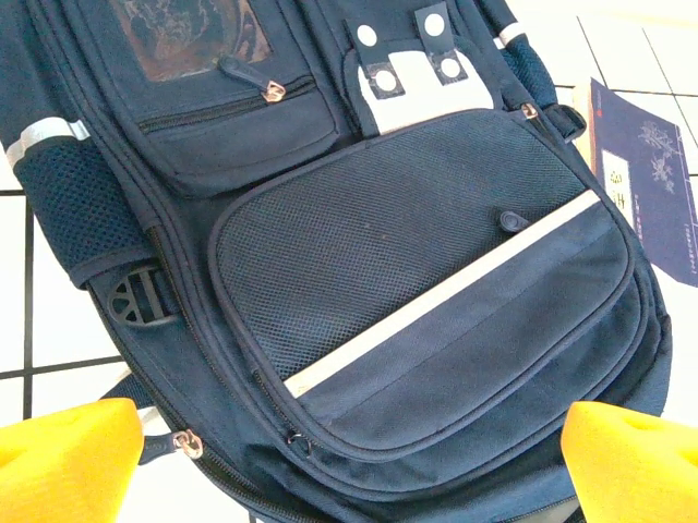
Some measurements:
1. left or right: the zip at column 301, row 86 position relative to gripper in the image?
left
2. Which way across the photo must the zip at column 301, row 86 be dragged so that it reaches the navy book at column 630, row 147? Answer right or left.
right
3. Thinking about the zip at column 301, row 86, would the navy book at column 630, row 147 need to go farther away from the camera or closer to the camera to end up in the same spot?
closer
